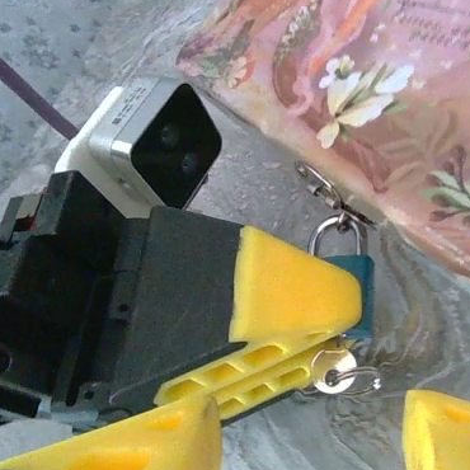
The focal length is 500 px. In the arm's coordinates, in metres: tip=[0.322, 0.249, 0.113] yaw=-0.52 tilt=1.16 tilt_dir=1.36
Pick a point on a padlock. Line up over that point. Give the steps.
Padlock: pixel (360, 264)
Going straight down, the gripper lands at: (344, 430)
Error right in the picture ≈ -0.007 m, after correcting for the viewing angle (in raw pixels, the point is right of the landing spot)
Error up in the picture ≈ 0.054 m
Picture right, in the arm's axes = (cos(yaw), sin(yaw)) = (cos(-0.52), sin(-0.52)) = (0.868, -0.497)
Picture up, in the arm's axes = (-sin(yaw), cos(yaw)) = (0.497, 0.868)
Move = error right * picture right + error up * picture up = -0.007 * (0.868, -0.497) + 0.054 * (0.497, 0.868) = (0.021, 0.050) m
Goal = tip + move = (0.322, 0.249) + (0.021, 0.050) = (0.343, 0.299) m
Length of the move = sqrt(0.021^2 + 0.050^2) = 0.054 m
Lined up already (within 0.02 m)? 0.054 >= 0.02, so no
